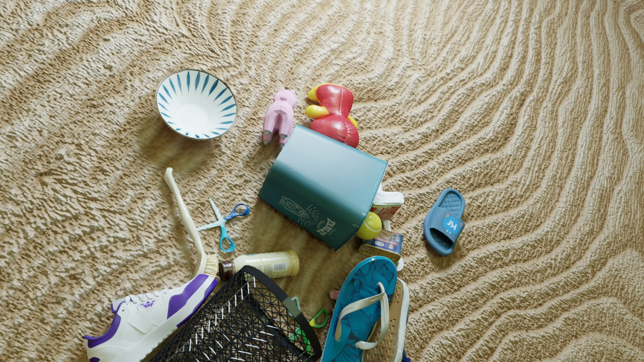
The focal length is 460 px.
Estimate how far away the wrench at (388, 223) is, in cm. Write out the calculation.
Edge pixels: (386, 191), (400, 270)
Actual size across the line of sight ~ 20.3 cm
Apparent size = sqrt((400 - 386)**2 + (270 - 191)**2) = 80 px
Depth = focal length * actual size / apparent size = 460 * 20.3 / 80 = 116.7 cm
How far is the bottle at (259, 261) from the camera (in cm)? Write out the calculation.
Edge pixels: (218, 270), (299, 262)
Actual size across the line of sight ~ 16.7 cm
Apparent size = sqrt((299 - 218)**2 + (270 - 262)**2) = 81 px
Depth = focal length * actual size / apparent size = 460 * 16.7 / 81 = 94.8 cm
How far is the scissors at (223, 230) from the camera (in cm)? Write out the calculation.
Edge pixels: (242, 202), (222, 251)
Actual size across the line of sight ~ 11.3 cm
Apparent size = sqrt((242 - 222)**2 + (251 - 202)**2) = 53 px
Depth = focal length * actual size / apparent size = 460 * 11.3 / 53 = 98.1 cm
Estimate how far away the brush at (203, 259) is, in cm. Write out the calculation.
Edge pixels: (172, 168), (204, 273)
Actual size across the line of sight ~ 22.2 cm
Apparent size = sqrt((204 - 172)**2 + (273 - 168)**2) = 110 px
Depth = focal length * actual size / apparent size = 460 * 22.2 / 110 = 92.8 cm
